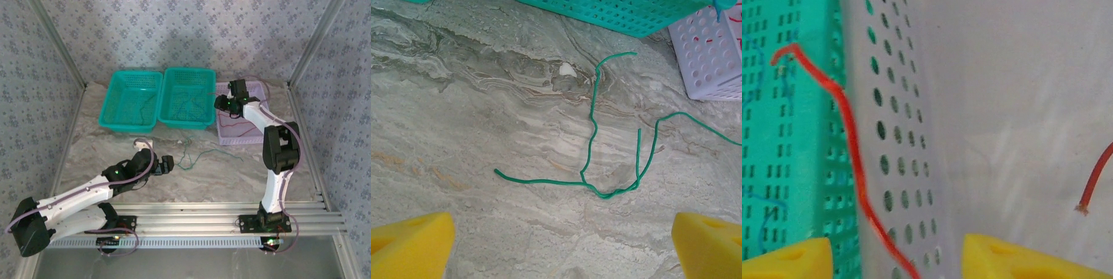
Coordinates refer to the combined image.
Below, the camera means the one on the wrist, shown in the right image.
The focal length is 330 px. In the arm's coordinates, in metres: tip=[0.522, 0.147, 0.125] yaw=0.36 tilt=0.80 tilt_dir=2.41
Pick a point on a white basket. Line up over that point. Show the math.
White basket: pixel (1027, 50)
Where the gripper would land: (973, 230)
Error right in the image: about 0.039 m
Error up in the image: about 0.095 m
Image right, in the arm's axes = (cos(yaw), sin(yaw)) = (cos(0.36), sin(0.36)) = (0.936, 0.352)
Image up, in the arm's axes = (-sin(yaw), cos(yaw)) = (-0.352, 0.936)
Move = error right * image right + error up * image up = 0.039 * (0.936, 0.352) + 0.095 * (-0.352, 0.936) = (0.003, 0.103) m
Goal = tip + move = (0.522, 0.147) + (0.003, 0.103) = (0.525, 0.250) m
Length of the move = sqrt(0.003^2 + 0.103^2) = 0.103 m
Lined up before the move (within 0.02 m)? 0.103 >= 0.02, so no
